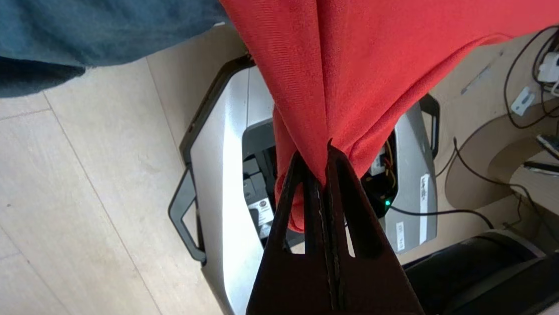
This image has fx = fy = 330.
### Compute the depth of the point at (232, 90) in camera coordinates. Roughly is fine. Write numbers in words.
Fifty centimetres.

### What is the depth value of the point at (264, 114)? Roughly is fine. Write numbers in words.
Fifty-four centimetres.

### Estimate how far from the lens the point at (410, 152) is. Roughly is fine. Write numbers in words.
Sixty-nine centimetres.

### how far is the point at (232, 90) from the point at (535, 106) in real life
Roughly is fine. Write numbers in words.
One hundred fourteen centimetres.

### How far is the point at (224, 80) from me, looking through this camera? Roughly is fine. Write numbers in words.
Fifty centimetres.

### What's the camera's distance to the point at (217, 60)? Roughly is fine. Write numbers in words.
Seventy-one centimetres.

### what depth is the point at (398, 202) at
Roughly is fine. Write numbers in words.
Seventy-three centimetres.

